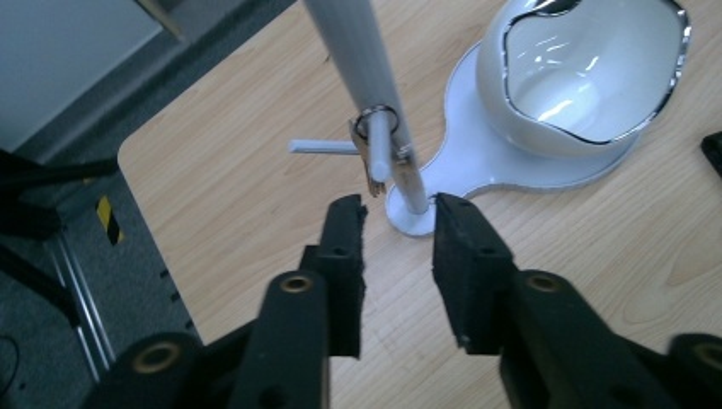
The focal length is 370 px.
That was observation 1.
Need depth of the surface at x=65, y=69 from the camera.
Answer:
About 1193 millimetres.
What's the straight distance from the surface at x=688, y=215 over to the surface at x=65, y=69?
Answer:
About 1584 millimetres.
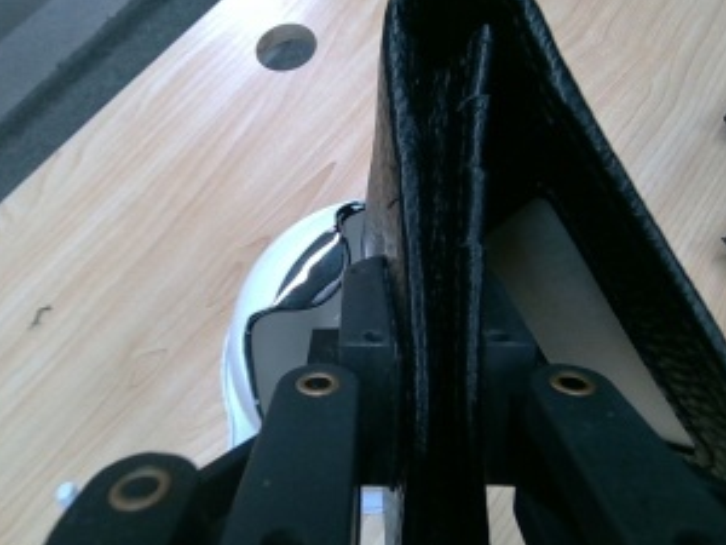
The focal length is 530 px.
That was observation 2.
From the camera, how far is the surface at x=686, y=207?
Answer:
About 337 millimetres.
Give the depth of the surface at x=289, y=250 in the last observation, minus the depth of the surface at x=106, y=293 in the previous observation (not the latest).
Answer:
-976 millimetres.
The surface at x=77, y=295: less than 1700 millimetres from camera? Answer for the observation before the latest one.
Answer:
Yes.
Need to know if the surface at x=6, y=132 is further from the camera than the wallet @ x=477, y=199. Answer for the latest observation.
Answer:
Yes.
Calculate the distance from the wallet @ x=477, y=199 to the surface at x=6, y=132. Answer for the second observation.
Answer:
About 1377 millimetres.
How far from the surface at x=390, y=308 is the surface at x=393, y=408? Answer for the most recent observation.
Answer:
About 18 millimetres.
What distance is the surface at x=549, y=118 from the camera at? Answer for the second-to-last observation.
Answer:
About 317 millimetres.
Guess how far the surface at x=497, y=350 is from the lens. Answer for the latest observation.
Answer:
About 80 millimetres.
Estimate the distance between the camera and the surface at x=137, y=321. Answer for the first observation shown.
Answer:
About 1145 millimetres.
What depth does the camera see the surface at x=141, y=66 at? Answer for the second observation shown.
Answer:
About 1185 millimetres.
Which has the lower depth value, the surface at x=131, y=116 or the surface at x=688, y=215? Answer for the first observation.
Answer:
The surface at x=688, y=215.
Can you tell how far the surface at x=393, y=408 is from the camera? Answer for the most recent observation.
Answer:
About 82 millimetres.
